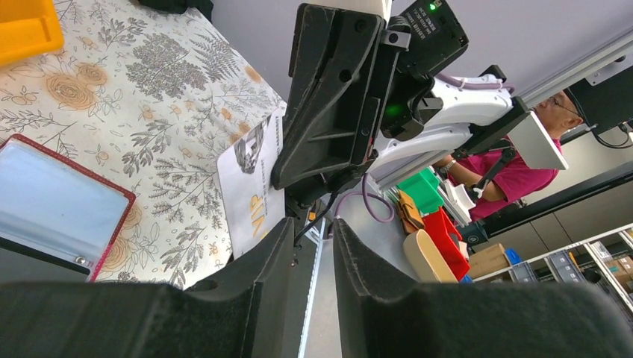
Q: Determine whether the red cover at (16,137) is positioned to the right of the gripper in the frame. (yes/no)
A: no
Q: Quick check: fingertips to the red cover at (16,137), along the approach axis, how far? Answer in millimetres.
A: approx. 109 millimetres
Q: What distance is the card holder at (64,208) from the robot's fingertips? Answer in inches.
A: approx. 8.9 inches
